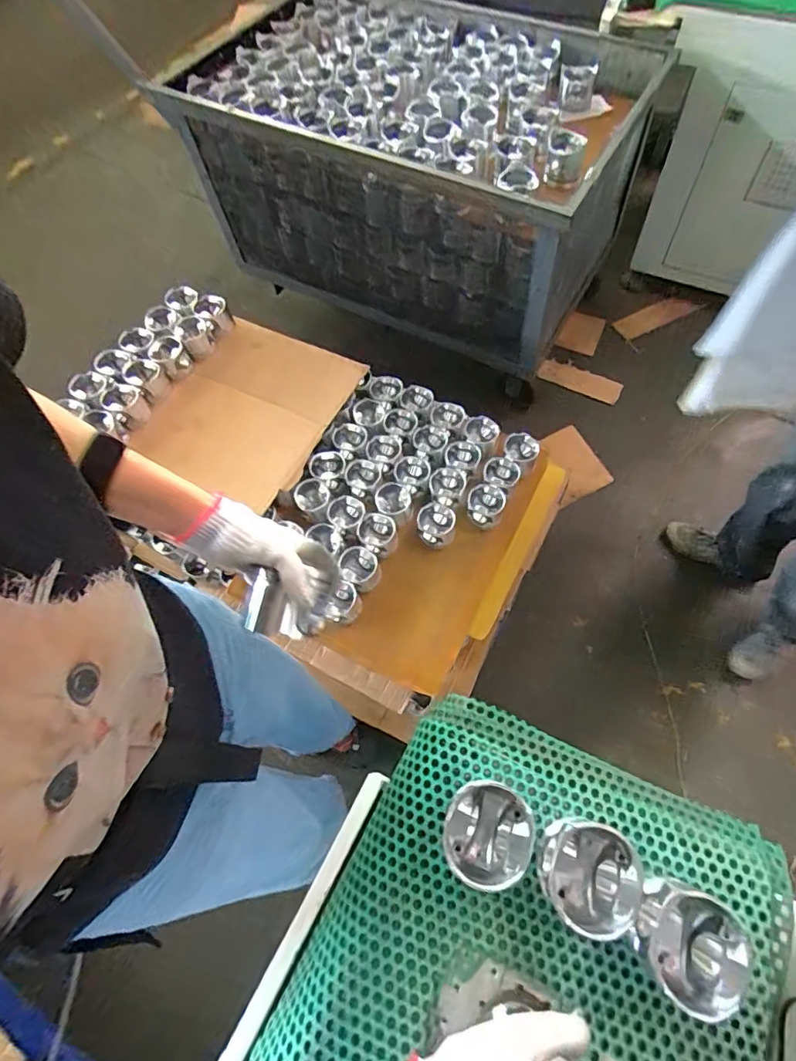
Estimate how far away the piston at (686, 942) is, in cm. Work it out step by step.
Opposite edges: (690, 888), (691, 1018)
Real size ≈ 10.8 cm
Apparent size = √((691 - 690)² + (1018 - 888)²) = 130 px
Focal length ≈ 500 px
Distance = focal length · real size / apparent size = 500 · 10.8 / 130 = 41.5 cm
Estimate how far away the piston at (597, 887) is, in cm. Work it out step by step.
Opposite edges: (590, 821), (590, 940)
Real size ≈ 10.5 cm
Apparent size = 940 - 821 = 119 px
Distance = focal length · real size / apparent size = 500 · 10.5 / 119 = 44.1 cm
